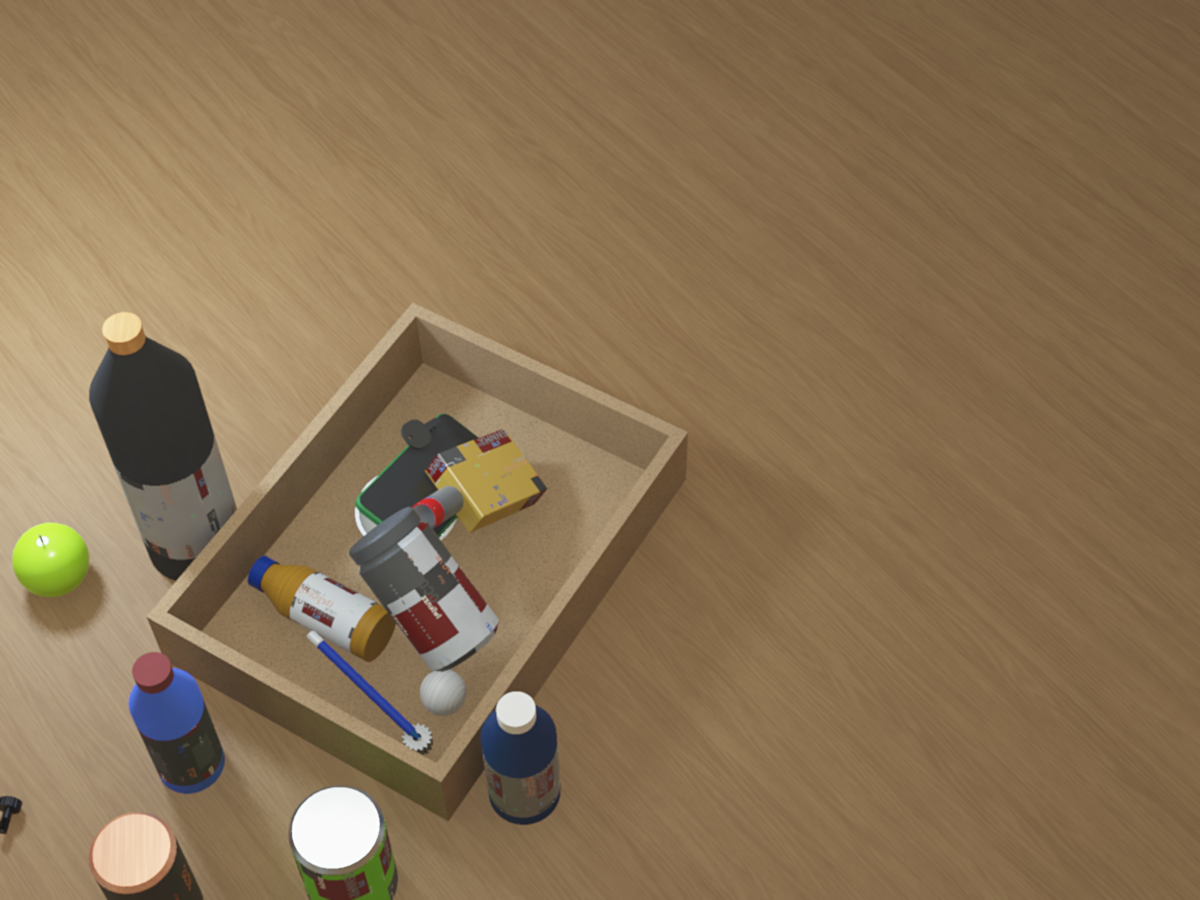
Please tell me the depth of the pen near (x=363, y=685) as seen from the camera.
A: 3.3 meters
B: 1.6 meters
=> B: 1.6 meters
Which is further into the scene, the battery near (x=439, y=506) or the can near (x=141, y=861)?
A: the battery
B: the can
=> A: the battery
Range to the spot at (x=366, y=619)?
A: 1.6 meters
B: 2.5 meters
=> A: 1.6 meters
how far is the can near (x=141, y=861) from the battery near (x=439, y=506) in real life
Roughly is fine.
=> 0.4 meters.
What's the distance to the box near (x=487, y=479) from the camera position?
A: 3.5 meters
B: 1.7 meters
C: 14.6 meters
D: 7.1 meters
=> B: 1.7 meters
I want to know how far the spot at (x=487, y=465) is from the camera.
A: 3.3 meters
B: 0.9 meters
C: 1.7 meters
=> C: 1.7 meters
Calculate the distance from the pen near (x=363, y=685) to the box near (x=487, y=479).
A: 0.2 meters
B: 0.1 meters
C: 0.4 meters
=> A: 0.2 meters
